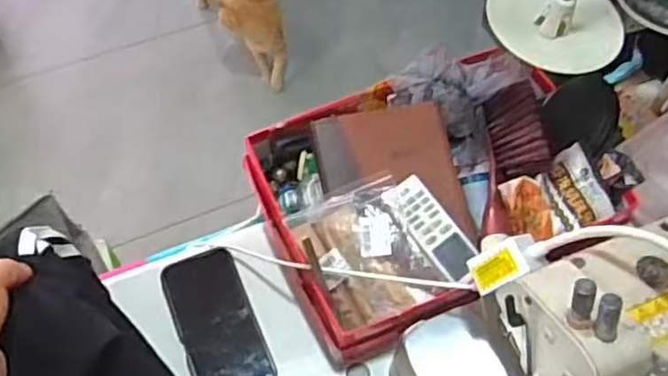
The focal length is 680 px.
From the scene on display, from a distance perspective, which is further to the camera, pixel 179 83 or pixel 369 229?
pixel 179 83

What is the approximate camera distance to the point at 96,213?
65.15 inches

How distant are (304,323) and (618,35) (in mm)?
416

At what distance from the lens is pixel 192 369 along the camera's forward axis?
68.4cm

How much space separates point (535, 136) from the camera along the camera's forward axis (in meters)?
0.711

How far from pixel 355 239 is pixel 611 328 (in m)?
0.272

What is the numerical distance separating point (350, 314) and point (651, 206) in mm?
383

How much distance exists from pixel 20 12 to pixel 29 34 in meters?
0.067

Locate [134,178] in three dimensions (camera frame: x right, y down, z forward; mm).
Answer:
(-488, -24, 1661)

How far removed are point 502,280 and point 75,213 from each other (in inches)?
53.05

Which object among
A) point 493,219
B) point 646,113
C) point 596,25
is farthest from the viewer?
point 646,113

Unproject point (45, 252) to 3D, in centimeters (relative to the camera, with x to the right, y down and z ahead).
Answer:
(-21.8, 4.9, 51.5)

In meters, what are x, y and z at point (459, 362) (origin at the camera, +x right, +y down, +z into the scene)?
(0.114, 0.159, 0.618)

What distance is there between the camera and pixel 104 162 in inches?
66.54

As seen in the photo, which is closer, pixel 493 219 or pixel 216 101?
pixel 493 219

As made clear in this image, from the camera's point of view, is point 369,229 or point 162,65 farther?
point 162,65

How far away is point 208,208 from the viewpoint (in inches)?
59.82

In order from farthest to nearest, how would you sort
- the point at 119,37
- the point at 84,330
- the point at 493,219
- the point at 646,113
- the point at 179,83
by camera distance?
the point at 119,37 → the point at 179,83 → the point at 646,113 → the point at 493,219 → the point at 84,330

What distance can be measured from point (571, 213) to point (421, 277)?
7.25 inches

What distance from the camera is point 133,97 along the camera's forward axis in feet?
5.531

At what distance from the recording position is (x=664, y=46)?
2.908ft

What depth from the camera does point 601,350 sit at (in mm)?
464

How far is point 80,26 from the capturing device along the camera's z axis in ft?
6.983
